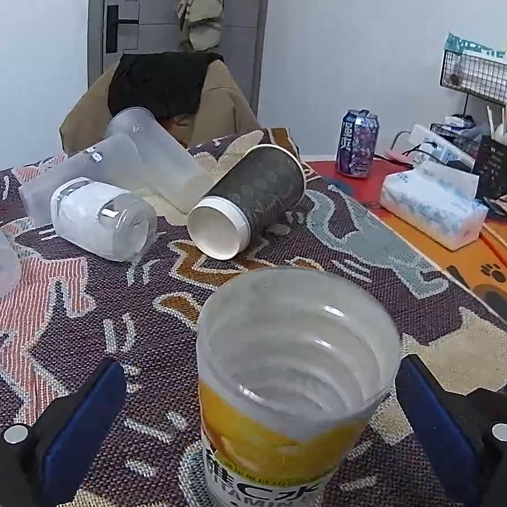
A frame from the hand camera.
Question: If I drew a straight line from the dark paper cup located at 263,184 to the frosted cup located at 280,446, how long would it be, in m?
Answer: 0.301 m

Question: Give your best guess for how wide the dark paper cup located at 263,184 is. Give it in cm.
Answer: 6.8 cm

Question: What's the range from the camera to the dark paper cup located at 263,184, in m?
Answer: 0.365 m

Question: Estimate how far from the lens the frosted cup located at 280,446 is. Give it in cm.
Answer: 9.6 cm

